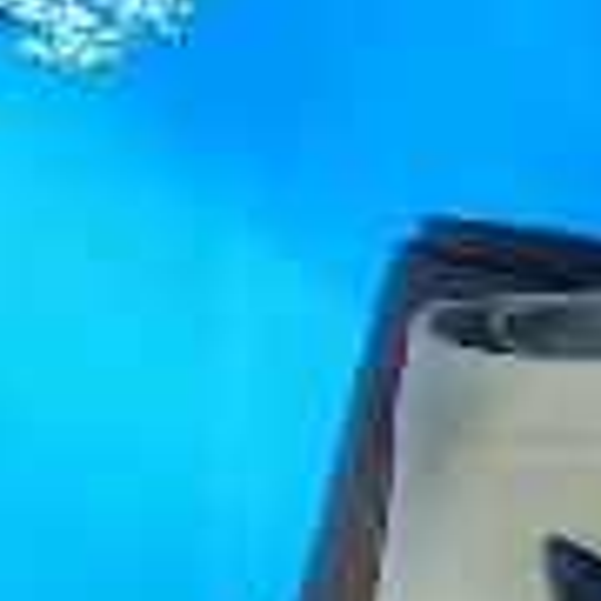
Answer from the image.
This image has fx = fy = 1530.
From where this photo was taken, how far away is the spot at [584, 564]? Maybe 16.0 cm.
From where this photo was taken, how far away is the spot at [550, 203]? Maybe 39.9 cm.
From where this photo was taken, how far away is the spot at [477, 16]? Maybe 38.2 cm.
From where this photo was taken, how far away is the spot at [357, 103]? Maybe 37.8 cm.
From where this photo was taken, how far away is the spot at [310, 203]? Maybe 38.1 cm.
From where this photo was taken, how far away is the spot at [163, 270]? Maybe 37.4 cm.
